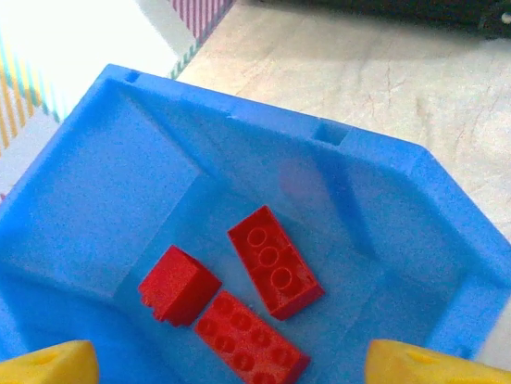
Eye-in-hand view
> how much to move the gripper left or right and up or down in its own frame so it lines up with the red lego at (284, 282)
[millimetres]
33 mm to the right and 53 mm down.
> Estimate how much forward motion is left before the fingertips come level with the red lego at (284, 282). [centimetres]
11.0 cm.
